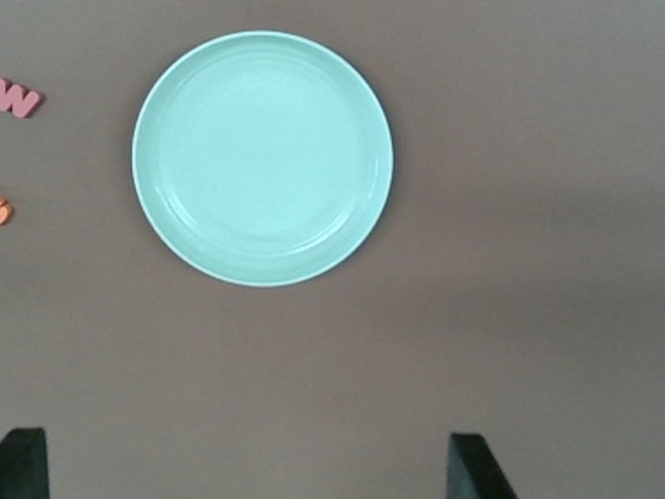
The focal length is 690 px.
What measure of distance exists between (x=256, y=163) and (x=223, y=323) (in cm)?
14.4

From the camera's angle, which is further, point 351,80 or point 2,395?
point 2,395

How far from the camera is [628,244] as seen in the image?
1.876 feet

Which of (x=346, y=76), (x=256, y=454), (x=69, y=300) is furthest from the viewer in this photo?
(x=256, y=454)

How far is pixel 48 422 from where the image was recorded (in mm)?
608

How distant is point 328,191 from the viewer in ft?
1.78

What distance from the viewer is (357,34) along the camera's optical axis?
51.2 cm

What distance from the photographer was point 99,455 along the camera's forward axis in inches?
24.41

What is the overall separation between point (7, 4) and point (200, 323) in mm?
297

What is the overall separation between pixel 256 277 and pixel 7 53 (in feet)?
0.86

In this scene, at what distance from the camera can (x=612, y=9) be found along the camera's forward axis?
1.684ft

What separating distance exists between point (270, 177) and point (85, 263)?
0.17 meters

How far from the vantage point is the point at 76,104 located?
521mm

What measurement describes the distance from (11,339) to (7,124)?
7.38 inches

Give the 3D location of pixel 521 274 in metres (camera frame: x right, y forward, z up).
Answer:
(0.155, 0.577, -0.020)

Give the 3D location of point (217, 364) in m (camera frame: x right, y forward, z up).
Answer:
(-0.100, 0.595, -0.098)

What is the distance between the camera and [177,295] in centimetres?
57.4

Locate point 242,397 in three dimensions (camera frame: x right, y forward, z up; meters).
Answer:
(-0.080, 0.605, -0.129)

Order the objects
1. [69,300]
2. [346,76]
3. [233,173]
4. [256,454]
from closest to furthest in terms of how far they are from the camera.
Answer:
1. [346,76]
2. [233,173]
3. [69,300]
4. [256,454]

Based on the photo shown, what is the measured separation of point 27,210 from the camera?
0.55 m

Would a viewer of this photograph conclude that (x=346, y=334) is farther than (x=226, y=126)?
Yes

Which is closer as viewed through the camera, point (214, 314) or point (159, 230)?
point (159, 230)

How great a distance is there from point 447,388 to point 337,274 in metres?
0.14
